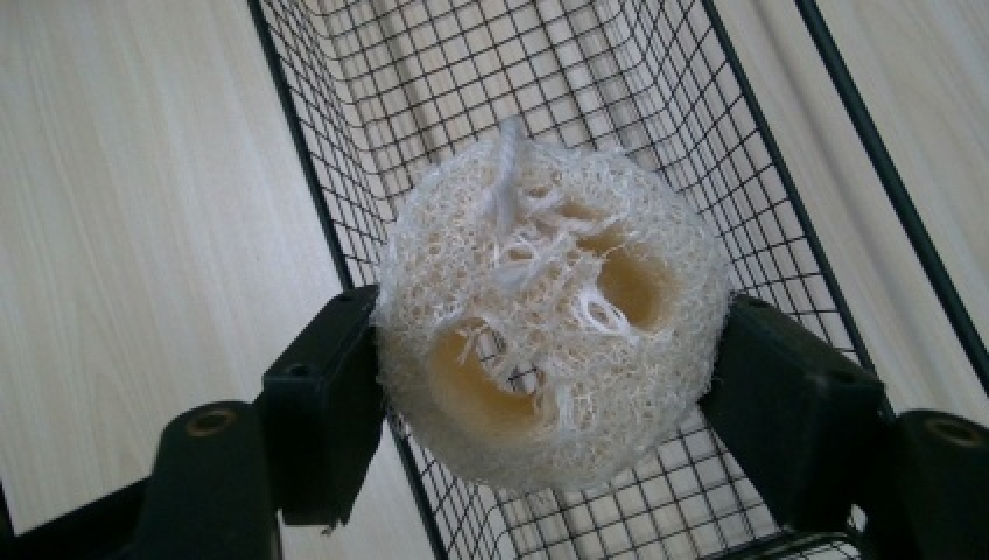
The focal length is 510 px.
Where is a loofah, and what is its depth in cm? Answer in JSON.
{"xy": [551, 311], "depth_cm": 7.1}
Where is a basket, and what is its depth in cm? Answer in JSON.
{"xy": [402, 75], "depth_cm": 25.6}
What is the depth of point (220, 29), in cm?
27.1
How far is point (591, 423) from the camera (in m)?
0.073
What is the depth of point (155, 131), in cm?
27.0
